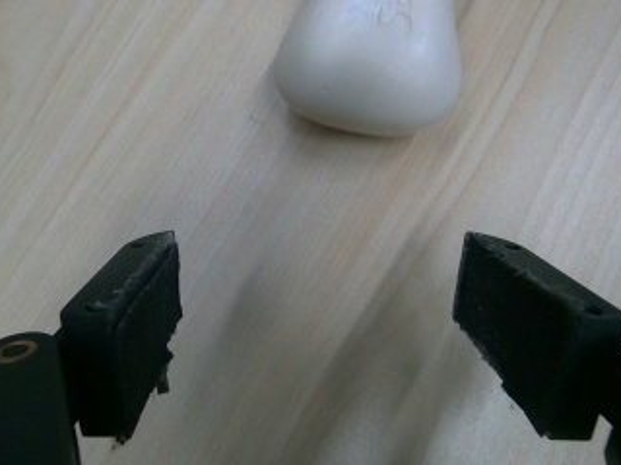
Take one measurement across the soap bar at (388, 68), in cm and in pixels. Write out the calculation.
Actual size: about 5.0 cm
Edge pixels: (276, 68), (460, 68)
Apparent size = 460 - 276 = 184 px
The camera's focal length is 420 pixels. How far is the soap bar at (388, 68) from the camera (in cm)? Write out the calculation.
Distance from the camera = focal length * actual size / apparent size = 420 * 5.0 / 184 = 11.4 cm
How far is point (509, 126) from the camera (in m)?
0.130
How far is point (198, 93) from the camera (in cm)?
14.3
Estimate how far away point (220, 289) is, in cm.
13.0
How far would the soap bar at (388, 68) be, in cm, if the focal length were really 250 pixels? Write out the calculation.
Distance from the camera = focal length * actual size / apparent size = 250 * 5.0 / 184 = 6.8 cm
